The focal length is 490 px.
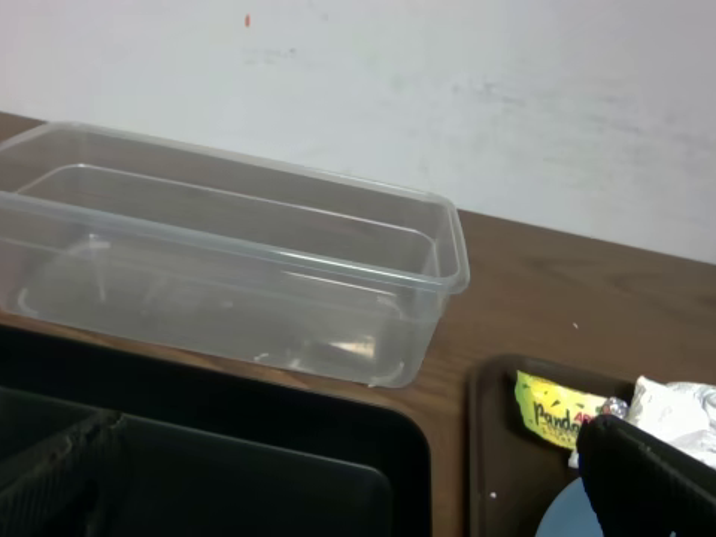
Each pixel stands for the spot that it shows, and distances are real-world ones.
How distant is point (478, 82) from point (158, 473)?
48.7 cm

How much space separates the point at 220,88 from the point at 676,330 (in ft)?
1.815

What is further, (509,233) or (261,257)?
(509,233)

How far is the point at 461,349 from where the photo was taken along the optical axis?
0.383 metres

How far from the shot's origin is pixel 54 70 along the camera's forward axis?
578 mm

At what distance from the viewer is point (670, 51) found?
19.84 inches

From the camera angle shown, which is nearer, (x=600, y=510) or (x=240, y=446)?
(x=600, y=510)

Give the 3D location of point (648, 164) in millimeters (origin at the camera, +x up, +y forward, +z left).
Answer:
(121, 564, -339)

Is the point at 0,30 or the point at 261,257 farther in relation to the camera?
the point at 0,30

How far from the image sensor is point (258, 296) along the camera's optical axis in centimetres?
29.4

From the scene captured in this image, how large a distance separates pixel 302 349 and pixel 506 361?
0.531ft

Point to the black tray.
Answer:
(248, 390)

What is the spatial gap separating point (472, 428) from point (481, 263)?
237 millimetres

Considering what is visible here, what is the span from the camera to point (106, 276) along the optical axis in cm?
30.0

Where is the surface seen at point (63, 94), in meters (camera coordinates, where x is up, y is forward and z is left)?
(0.215, 0.592, 0.364)

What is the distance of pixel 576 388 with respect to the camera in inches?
13.96

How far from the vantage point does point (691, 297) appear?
52.7cm

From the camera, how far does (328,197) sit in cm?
38.1

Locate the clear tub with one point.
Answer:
(211,255)
